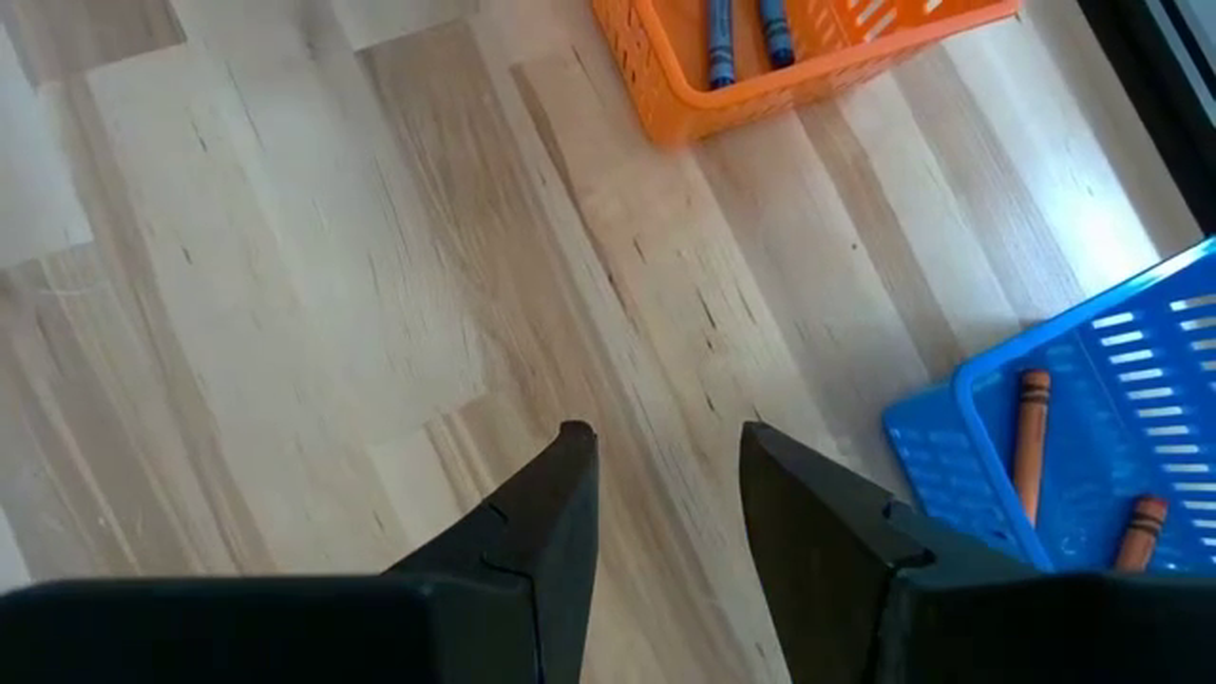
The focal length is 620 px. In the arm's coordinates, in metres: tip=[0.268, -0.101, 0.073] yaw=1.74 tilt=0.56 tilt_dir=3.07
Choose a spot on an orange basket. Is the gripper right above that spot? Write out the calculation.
Orange basket: at (686, 114)
Going straight down, the gripper lands at: (612, 449)
Offset right in the image ≈ 0.013 m
Offset up in the image ≈ 0.087 m
Image right, in the arm's axes = (cos(yaw), sin(yaw)) = (cos(1.74), sin(1.74)) = (-0.168, 0.986)
Image up, in the arm's axes = (-sin(yaw), cos(yaw)) = (-0.986, -0.168)
Move = offset right · image right + offset up · image up = 0.013 · (-0.168, 0.986) + 0.087 · (-0.986, -0.168) = (-0.088, -0.002) m
Target = tip + move = (0.268, -0.101) + (-0.088, -0.002) = (0.180, -0.103) m
Length of the move = √((-0.088)² + (-0.002)²) = 0.088 m
Lined up (within 0.02 m)? 0.088 ≥ 0.02, so no
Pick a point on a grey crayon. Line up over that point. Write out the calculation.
Grey crayon: at (779, 50)
Going straight down, the gripper lands at: (612, 449)
Offset right in the image ≈ 0.056 m
Offset up in the image ≈ 0.138 m
Image right, in the arm's axes = (cos(yaw), sin(yaw)) = (cos(1.74), sin(1.74)) = (-0.168, 0.986)
Image up, in the arm's axes = (-sin(yaw), cos(yaw)) = (-0.986, -0.168)
Move = offset right · image right + offset up · image up = 0.056 · (-0.168, 0.986) + 0.138 · (-0.986, -0.168) = (-0.145, 0.032) m
Target = tip + move = (0.268, -0.101) + (-0.145, 0.032) = (0.123, -0.069) m
Length of the move = √((-0.145)² + 0.032²) = 0.148 m
Lined up already (within 0.02 m)? 0.148 ≥ 0.02, so no
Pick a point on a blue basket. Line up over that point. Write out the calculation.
Blue basket: at (1125, 350)
Going straight down, the gripper lands at: (612, 449)
Offset right in the image ≈ 0.180 m
Offset up in the image ≈ 0.035 m
Image right, in the arm's axes = (cos(yaw), sin(yaw)) = (cos(1.74), sin(1.74)) = (-0.168, 0.986)
Image up, in the arm's axes = (-sin(yaw), cos(yaw)) = (-0.986, -0.168)
Move = offset right · image right + offset up · image up = 0.180 · (-0.168, 0.986) + 0.035 · (-0.986, -0.168) = (-0.065, 0.172) m
Target = tip + move = (0.268, -0.101) + (-0.065, 0.172) = (0.203, 0.071) m
Length of the move = √((-0.065)² + 0.172²) = 0.184 m
Lined up already (within 0.02 m)? 0.184 ≥ 0.02, so no
